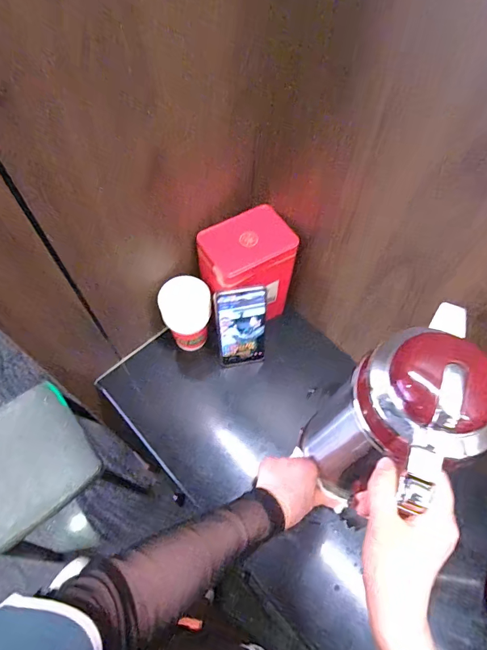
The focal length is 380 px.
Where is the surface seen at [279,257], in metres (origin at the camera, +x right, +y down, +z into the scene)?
(0.053, -0.100, 0.567)

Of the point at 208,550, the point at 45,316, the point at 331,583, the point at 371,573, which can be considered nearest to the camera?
the point at 371,573

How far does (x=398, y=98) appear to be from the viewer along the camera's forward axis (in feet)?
1.187

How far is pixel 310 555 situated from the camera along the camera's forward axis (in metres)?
0.535

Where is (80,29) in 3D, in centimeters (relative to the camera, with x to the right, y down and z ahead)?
(-13.1, -23.8, 31.1)

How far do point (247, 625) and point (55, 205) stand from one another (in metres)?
0.540

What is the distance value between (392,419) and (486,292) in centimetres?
19.3

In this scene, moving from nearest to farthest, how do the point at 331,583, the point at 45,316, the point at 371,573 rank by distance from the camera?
the point at 371,573 → the point at 45,316 → the point at 331,583

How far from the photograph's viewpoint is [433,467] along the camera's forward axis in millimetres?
308

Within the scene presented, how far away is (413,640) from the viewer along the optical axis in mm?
284

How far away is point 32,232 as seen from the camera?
0.382 metres

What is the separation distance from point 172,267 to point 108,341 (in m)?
0.152

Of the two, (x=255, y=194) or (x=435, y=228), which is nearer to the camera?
(x=435, y=228)

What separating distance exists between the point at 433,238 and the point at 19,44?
410mm

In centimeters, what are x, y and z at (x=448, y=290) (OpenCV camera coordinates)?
(23.5, -4.0, 44.0)

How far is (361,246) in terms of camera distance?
19.70 inches

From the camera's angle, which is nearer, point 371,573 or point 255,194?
point 371,573

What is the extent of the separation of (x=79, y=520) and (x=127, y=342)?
38.47 inches

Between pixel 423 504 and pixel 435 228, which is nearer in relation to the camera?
pixel 423 504

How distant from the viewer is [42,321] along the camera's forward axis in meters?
0.463

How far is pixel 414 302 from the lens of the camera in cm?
49.0

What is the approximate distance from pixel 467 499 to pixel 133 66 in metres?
0.699

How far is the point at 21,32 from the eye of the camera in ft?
0.929
